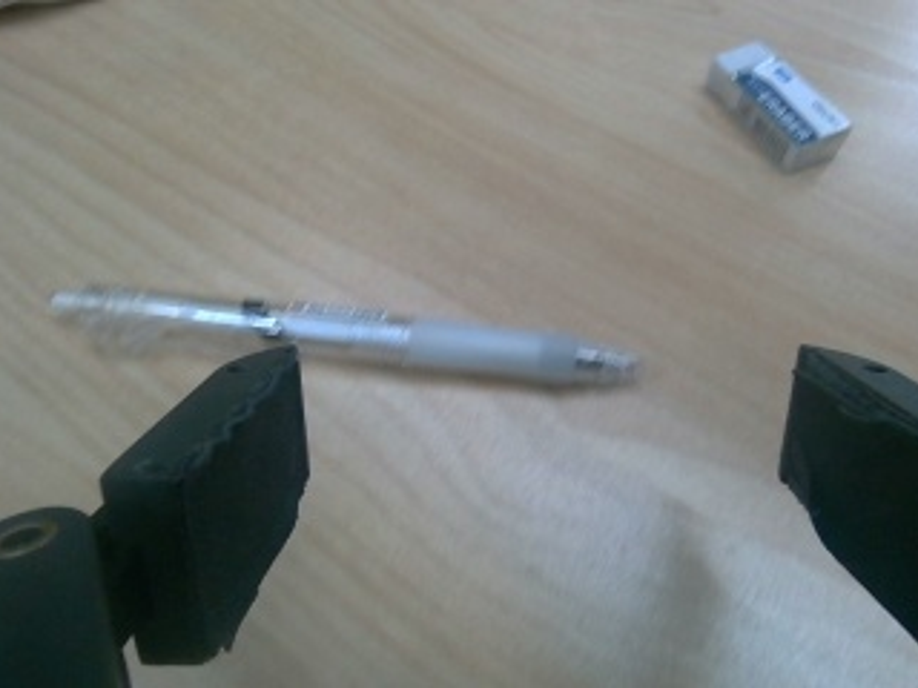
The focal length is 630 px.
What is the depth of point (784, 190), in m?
0.175
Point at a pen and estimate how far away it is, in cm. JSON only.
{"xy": [121, 313], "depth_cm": 15.4}
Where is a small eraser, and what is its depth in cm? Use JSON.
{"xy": [796, 121], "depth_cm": 17.3}
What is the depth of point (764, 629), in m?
0.122
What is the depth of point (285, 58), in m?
0.212
